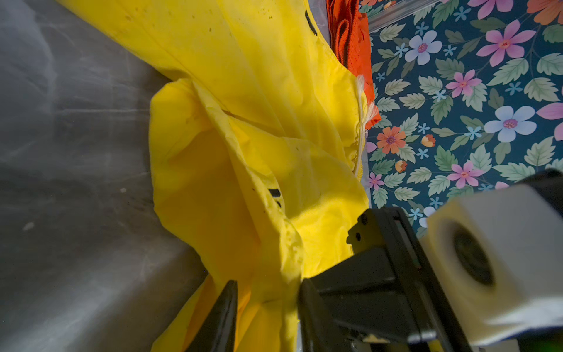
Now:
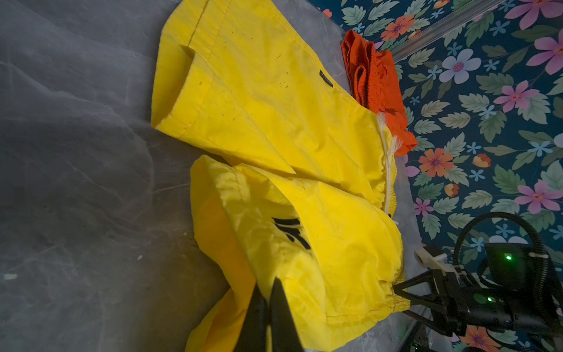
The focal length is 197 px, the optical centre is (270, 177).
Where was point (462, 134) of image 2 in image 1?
[416, 114]
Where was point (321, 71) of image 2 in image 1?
[306, 12]
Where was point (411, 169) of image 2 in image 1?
[369, 145]
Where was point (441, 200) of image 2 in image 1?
[391, 175]
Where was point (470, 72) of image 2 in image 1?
[431, 55]
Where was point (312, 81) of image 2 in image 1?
[299, 20]
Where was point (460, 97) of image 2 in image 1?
[420, 78]
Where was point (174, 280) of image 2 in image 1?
[105, 262]
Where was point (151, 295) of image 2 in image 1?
[59, 288]
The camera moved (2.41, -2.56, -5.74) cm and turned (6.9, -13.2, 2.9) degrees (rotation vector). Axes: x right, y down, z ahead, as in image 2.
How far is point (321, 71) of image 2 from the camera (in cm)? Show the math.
Match in image 1: (306, 12)
Lens distortion: small, but non-square pixels can throw off triangulation
Depth by eye ≈ 39.6 cm
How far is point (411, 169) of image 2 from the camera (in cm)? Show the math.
Match in image 1: (369, 145)
Lens distortion: small
Corrected for the turn = (369, 145) rotated by (-6.9, 13.2, -2.9) degrees = (431, 159)
Disparity in x = 431 - 411 = 20 px
Pixels from centre = 431 - 270 = 161 px
Depth = (focal length × move right - pixels from centre × move ahead) / disparity = (197 × 2.41 - 161 × (-5.74)) / 20 = (474.77 - (-924.14)) / 20 = 1398.91 / 20 = 69.9 cm
